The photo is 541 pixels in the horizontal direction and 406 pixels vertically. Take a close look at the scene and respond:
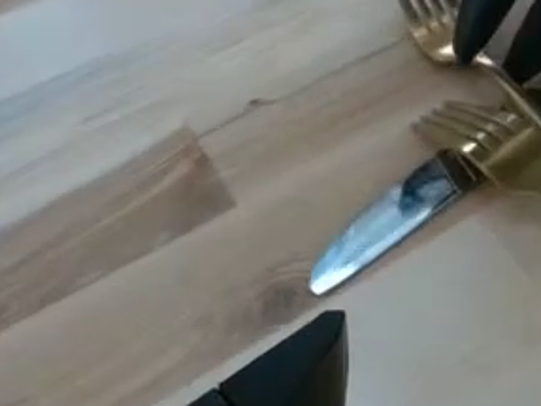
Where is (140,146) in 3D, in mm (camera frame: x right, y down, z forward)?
(-42, -19, 222)

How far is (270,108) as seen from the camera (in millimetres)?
222

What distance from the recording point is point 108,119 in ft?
0.760

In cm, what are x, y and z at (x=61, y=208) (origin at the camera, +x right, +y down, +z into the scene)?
(-6.4, 0.2, 21.3)

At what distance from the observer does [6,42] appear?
0.263m

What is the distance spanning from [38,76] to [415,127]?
140 millimetres

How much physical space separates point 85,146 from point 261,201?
0.217 feet

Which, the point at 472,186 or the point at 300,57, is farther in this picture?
the point at 300,57

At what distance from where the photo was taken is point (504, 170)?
18.8 cm

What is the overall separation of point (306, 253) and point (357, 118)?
55 millimetres

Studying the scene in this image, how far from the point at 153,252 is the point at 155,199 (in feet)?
0.065

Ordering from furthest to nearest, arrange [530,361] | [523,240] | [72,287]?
1. [72,287]
2. [523,240]
3. [530,361]

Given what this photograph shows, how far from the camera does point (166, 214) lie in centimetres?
20.5

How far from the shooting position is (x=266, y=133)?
0.216 metres

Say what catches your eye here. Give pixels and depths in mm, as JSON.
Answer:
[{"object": "knife", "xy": [387, 227], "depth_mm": 187}]

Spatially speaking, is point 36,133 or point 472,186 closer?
point 472,186

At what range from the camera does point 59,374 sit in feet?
0.593

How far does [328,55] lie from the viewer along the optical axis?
0.232 m
